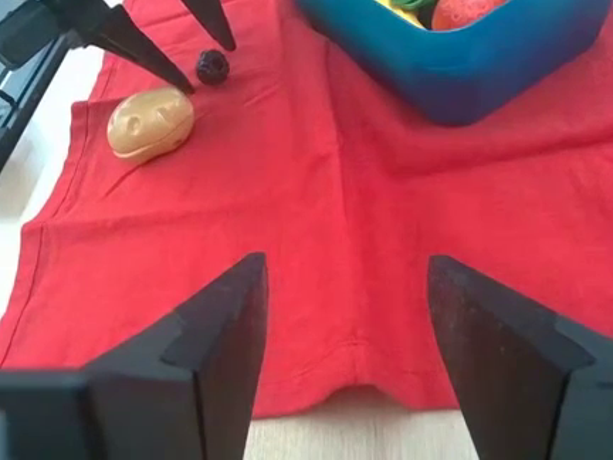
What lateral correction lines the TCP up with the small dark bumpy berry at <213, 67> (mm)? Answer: 80 millimetres left
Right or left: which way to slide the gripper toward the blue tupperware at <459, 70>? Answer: Right
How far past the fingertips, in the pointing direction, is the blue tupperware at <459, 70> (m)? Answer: 0.120 metres
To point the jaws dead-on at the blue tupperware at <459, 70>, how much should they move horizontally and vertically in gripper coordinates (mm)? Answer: 57 millimetres right and 39 millimetres up
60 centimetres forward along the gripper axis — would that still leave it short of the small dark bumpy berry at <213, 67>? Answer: No
